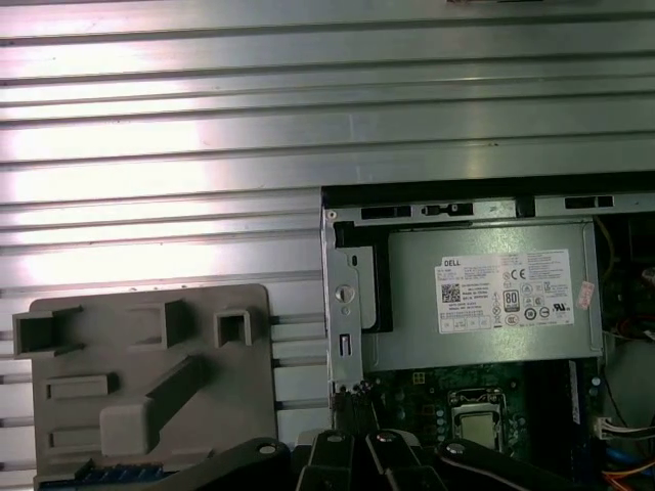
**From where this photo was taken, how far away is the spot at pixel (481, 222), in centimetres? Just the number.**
22.2

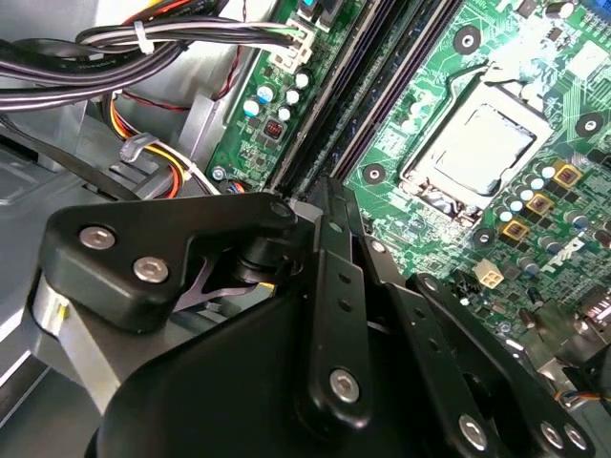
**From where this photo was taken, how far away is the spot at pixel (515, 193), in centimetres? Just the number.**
20.2

